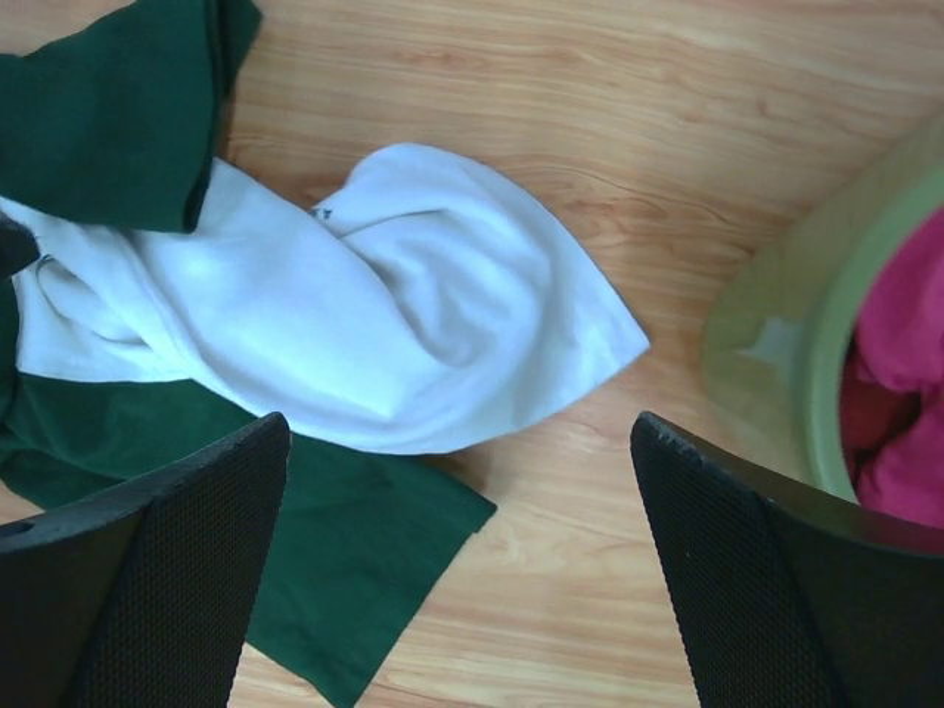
If the pink cloth at (900, 332) were picked up and set down at the green fabric at (109, 117), which way would it have moved across the image: left or right? Answer: Left.
The pink cloth at (900, 332) won't move. To reach it, does the green fabric at (109, 117) go up or down in the image? Answer: Down.
Does moving the gripper forward 8.7 centimetres result in the fingertips stopping short of the green fabric at (109, 117)? Answer: Yes.
